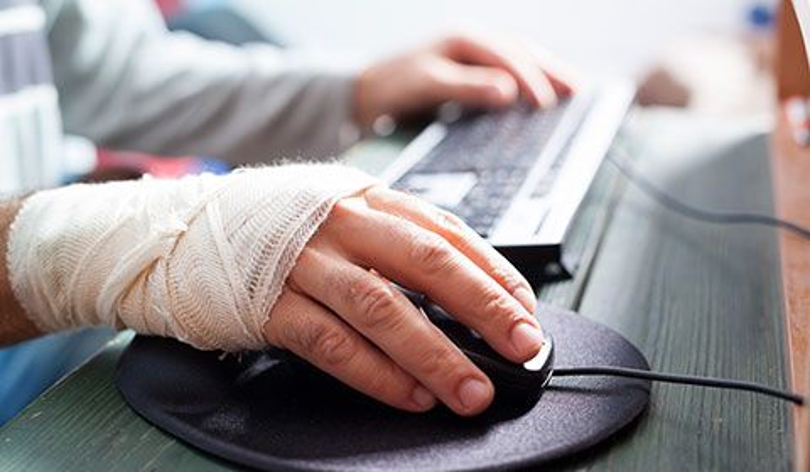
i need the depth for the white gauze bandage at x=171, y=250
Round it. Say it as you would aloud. Sixty-one centimetres.
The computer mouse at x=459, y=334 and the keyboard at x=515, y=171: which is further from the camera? The keyboard.
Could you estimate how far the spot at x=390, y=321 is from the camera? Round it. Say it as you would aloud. Fifty-eight centimetres.
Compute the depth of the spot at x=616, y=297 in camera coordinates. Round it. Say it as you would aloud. Sixty-nine centimetres.
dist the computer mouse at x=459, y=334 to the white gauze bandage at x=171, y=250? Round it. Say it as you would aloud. Twelve centimetres.
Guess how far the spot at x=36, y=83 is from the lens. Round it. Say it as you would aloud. Ninety-eight centimetres.
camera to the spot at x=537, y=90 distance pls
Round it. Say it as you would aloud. Ninety-nine centimetres.
